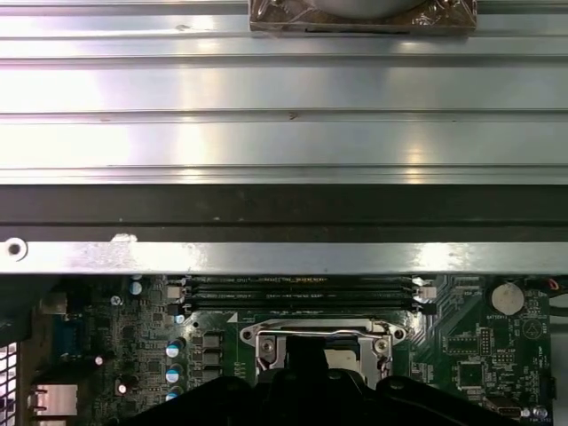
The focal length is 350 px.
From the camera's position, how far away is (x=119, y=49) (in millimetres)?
252

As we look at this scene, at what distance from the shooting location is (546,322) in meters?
0.219

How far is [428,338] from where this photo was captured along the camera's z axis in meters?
0.218

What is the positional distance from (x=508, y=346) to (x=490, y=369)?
19 millimetres

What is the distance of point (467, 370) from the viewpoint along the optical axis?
0.217 meters

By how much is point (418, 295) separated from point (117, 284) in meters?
0.183

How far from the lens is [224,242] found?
0.072 metres

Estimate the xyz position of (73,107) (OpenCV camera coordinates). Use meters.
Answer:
(-0.150, -0.078, 0.250)

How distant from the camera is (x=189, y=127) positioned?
254 mm

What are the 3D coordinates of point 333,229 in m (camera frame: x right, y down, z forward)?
(0.011, 0.003, 0.073)

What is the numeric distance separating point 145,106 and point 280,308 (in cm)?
17.1

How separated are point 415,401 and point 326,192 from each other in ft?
0.230

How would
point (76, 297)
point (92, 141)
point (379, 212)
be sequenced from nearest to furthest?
point (379, 212)
point (76, 297)
point (92, 141)

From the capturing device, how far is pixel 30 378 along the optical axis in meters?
0.189

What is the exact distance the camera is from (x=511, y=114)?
254mm

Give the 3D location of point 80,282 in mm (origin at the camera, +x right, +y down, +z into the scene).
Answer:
(-123, 40, 213)

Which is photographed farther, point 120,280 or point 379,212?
point 120,280

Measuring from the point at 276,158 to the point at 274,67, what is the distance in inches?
2.64

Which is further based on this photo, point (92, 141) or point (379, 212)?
point (92, 141)

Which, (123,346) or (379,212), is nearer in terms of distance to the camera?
(379,212)

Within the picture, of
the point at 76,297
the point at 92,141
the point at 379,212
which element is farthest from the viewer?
the point at 92,141

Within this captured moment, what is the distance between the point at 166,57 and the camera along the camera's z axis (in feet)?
0.832

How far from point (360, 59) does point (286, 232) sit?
22.6cm
